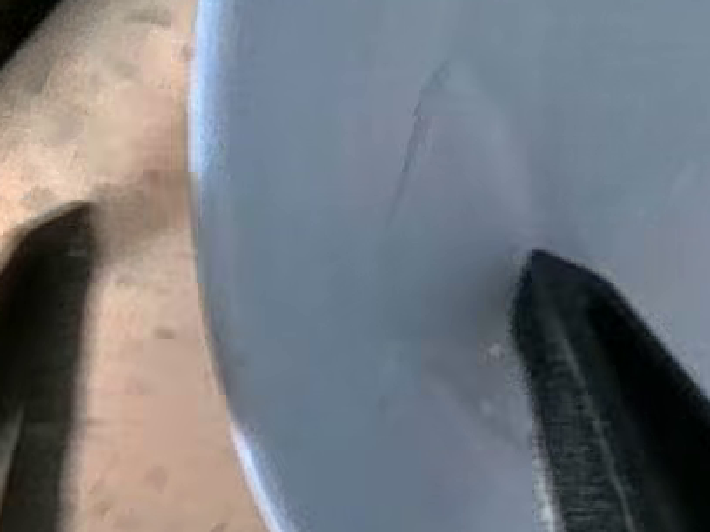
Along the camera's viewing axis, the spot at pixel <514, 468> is 14 centimetres out.
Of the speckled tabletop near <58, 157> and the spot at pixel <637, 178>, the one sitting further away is the spot at pixel <637, 178>.
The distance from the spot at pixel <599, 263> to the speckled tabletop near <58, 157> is 7 centimetres.
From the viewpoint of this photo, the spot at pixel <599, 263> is 14 centimetres away.
